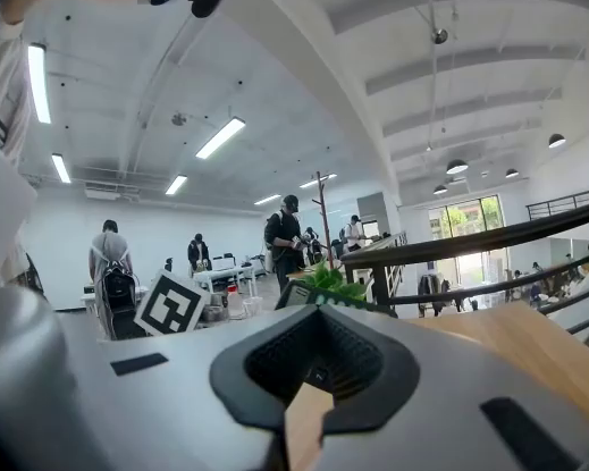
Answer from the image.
the surface at (352, 159) z distance from camera	5.3 meters
distance from camera to the surface at (392, 272)	1.9 meters
the surface at (389, 135) depth from viewpoint	3.5 meters
the surface at (207, 106) camera depth	2.5 meters
the surface at (451, 83)–the surface at (207, 106) distance	4.8 meters
direct distance the surface at (389, 135)–the surface at (352, 159)	1.8 meters
